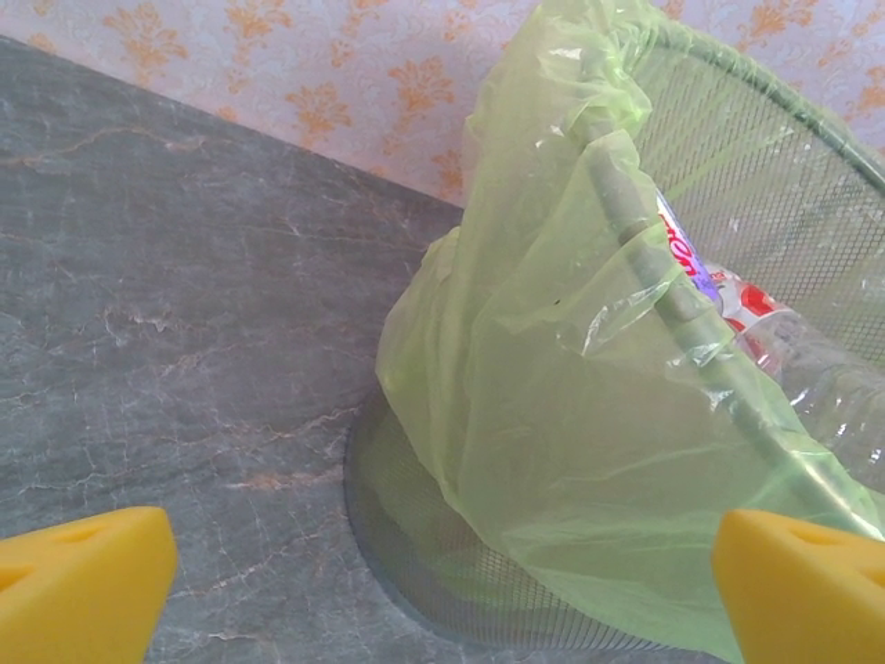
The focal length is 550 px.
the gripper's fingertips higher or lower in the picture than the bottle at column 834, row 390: Lower
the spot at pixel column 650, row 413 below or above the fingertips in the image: Above
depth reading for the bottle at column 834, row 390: 0.24 m
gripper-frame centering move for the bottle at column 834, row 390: Right by 0.17 m / down by 0.05 m
